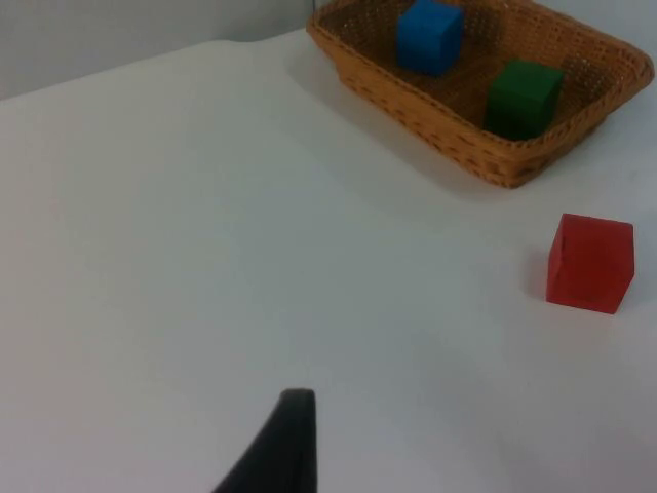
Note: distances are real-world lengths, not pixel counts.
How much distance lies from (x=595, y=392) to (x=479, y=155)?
21.0cm

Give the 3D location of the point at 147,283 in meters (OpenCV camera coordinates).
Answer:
(-0.149, 0.021, 0.507)

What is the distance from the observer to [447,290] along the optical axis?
490 millimetres

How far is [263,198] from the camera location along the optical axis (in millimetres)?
564

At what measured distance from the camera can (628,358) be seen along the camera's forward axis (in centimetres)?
44.4

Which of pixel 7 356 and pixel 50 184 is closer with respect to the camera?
pixel 7 356

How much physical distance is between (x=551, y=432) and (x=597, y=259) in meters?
0.12

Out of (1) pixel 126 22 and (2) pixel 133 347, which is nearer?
(2) pixel 133 347

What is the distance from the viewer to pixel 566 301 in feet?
1.55

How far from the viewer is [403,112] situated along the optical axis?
587mm

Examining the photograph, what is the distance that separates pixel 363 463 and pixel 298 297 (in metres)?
0.14

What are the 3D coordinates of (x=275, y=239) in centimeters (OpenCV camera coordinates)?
(-4.8, -1.5, 53.2)

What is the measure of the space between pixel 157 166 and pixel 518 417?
15.36 inches

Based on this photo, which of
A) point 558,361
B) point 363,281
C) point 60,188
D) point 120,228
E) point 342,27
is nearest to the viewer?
point 558,361

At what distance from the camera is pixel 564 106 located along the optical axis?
60.9cm

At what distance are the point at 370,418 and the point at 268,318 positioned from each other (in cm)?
11.1

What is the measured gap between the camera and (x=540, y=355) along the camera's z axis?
449 millimetres

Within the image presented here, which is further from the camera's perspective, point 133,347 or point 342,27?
point 342,27

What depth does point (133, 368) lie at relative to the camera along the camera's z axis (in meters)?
0.46

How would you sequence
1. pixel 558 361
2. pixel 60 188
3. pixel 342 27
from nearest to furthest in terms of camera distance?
pixel 558 361 < pixel 60 188 < pixel 342 27

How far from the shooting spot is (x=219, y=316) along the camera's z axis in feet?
1.58

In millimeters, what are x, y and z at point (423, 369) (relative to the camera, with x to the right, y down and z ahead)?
(64, 79, 446)

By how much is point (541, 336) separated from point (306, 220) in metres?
0.21
